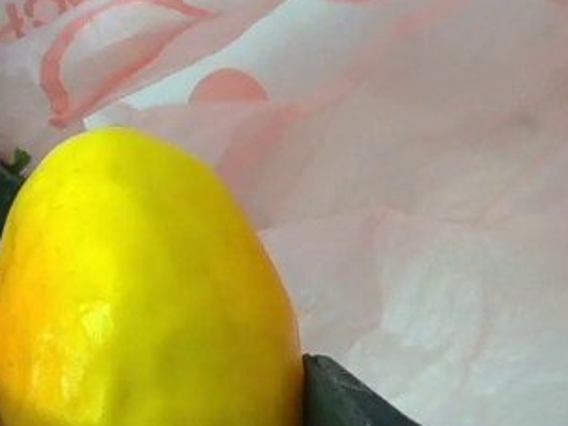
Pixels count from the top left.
Given the mango-like fruit at 141,312 and the point at 395,219, return the one farther from the camera.
Answer: The point at 395,219 is further away.
How far is it from the mango-like fruit at 141,312 over to the point at 481,195, in metres?
Answer: That's roughly 0.256 metres.
At what distance from the camera does the point at 184,311 appear, in metres?
Answer: The point at 184,311 sits about 0.115 metres away.
